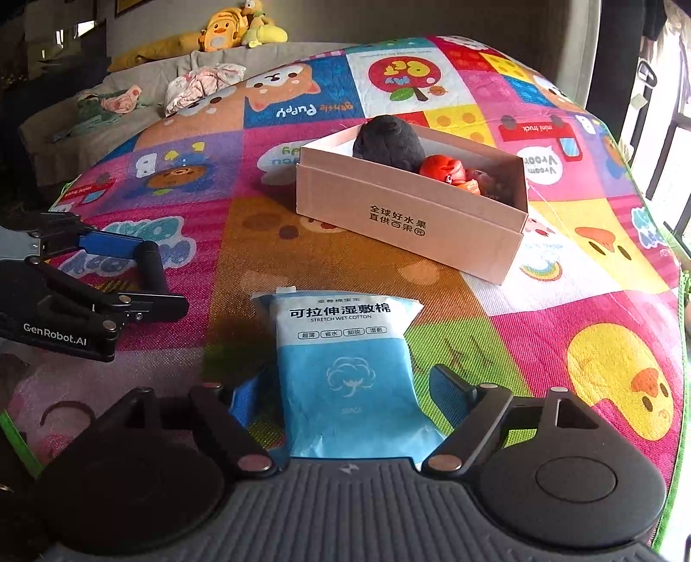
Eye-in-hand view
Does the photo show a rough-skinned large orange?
no
As seen in the photo, which lies farther from the camera: the point at 207,168 or the point at 527,405? Tell me briefly.
That's the point at 207,168.
distance camera the point at 448,395
Tell me briefly.
Close to 11.3 cm.
Point to the pink cardboard box, then give the depth in cm.
410,220, 25.2 cm
